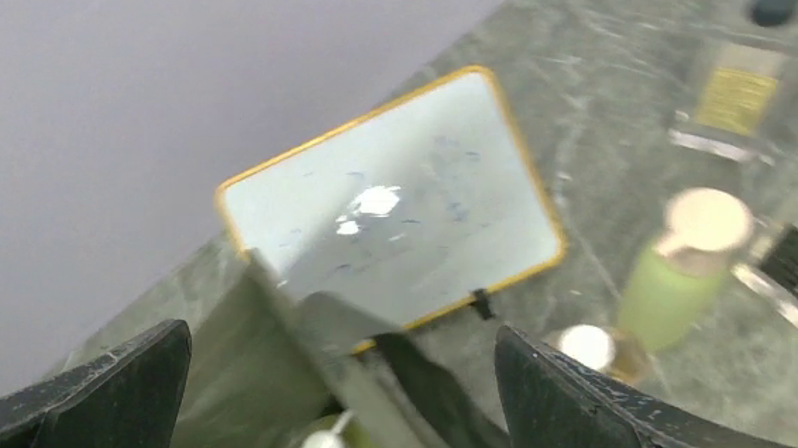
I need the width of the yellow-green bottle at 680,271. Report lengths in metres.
0.060 metres

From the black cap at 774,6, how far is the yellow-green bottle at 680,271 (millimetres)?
233 millimetres

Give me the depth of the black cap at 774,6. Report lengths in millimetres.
431 millimetres

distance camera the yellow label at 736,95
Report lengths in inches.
19.6 inches

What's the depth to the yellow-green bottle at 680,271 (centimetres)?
39.4 centimetres

